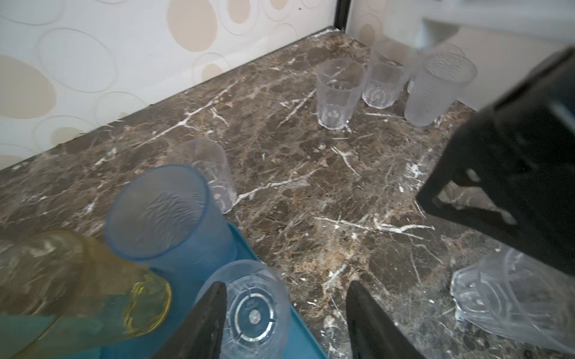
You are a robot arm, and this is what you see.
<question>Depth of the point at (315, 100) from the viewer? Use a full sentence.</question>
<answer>Measured from the camera, the point at (315, 100) is 44.2 cm away.</answer>
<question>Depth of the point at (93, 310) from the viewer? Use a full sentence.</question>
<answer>Measured from the camera, the point at (93, 310) is 15.0 cm away.</answer>
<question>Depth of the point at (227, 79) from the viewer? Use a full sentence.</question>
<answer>Measured from the camera, the point at (227, 79) is 49.1 cm away.</answer>
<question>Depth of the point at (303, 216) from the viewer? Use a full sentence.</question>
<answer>Measured from the camera, the point at (303, 216) is 31.0 cm away.</answer>
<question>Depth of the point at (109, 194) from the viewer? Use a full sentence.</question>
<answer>Measured from the camera, the point at (109, 194) is 34.4 cm away.</answer>
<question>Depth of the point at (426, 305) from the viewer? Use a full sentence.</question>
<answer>Measured from the camera, the point at (426, 305) is 24.8 cm away.</answer>
